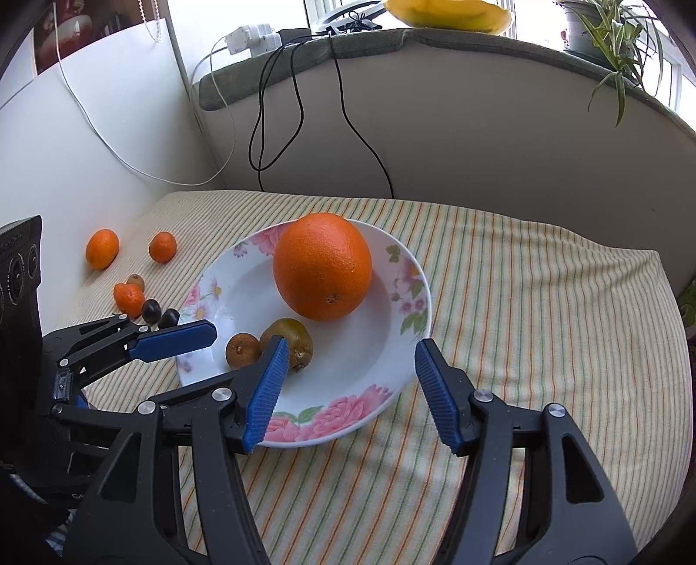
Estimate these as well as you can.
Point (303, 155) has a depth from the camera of 0.427 m.
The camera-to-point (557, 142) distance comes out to 0.250 m.
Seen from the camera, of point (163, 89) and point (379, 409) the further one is point (163, 89).
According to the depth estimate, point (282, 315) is 0.195 m from the camera.
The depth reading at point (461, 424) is 0.063 m.
